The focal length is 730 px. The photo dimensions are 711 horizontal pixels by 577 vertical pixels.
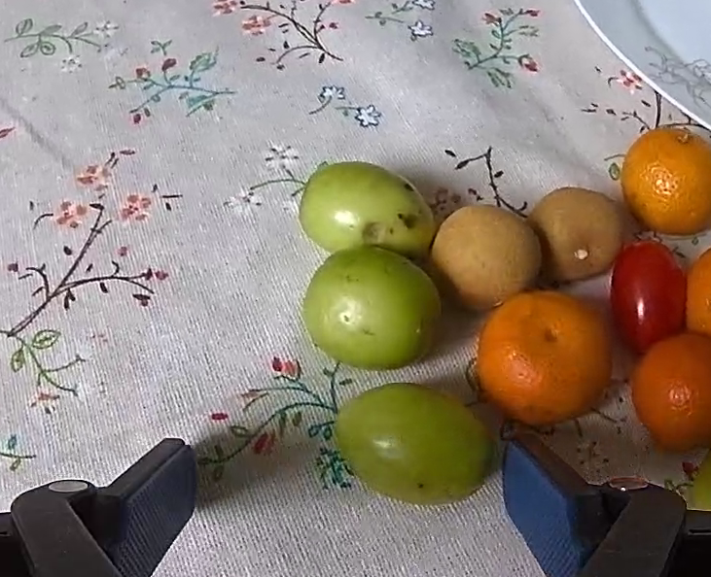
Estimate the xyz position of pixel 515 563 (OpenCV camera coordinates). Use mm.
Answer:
(37, 64, 157)

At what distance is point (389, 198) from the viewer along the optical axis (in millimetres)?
184

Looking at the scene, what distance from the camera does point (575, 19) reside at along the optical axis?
268mm

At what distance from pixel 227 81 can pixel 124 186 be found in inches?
2.15

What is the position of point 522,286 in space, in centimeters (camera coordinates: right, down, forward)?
(4.2, -0.1, 18.0)

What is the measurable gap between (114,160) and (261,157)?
47 millimetres

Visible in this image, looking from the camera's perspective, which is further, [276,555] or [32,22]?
[32,22]

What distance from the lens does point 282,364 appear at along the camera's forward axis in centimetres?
18.4

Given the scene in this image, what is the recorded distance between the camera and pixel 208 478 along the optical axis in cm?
16.4

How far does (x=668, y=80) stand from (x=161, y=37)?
18.4cm

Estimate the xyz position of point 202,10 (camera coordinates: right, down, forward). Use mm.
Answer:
(-58, -106, 259)

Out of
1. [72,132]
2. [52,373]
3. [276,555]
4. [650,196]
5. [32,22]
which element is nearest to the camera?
[276,555]

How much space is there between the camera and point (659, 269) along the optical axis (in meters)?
0.183

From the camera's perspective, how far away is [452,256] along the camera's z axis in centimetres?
18.1

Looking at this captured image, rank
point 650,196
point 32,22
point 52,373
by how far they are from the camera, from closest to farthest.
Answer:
point 52,373
point 650,196
point 32,22

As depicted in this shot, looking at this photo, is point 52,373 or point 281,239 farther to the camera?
point 281,239

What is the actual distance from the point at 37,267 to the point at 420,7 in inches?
6.58

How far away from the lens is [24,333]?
0.601ft

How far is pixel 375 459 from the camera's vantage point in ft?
0.500

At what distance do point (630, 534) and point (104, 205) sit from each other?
0.572 feet

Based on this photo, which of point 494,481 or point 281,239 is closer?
point 494,481

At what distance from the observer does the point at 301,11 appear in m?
0.259

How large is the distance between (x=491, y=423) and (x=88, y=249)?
0.397ft
